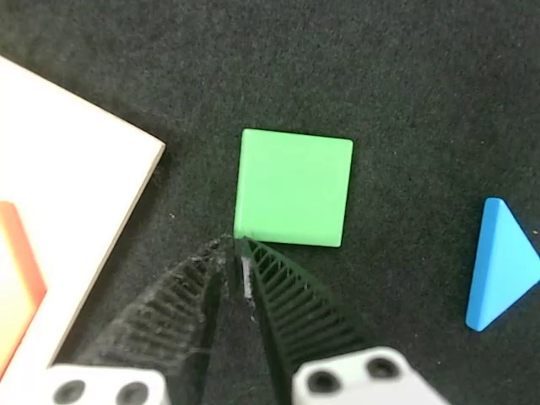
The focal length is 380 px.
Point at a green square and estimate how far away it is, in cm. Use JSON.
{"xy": [294, 187], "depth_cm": 12.5}
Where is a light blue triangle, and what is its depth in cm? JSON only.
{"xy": [498, 261], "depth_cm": 13.6}
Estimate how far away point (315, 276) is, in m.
0.138
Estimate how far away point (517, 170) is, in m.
0.142
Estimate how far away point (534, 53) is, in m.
0.137
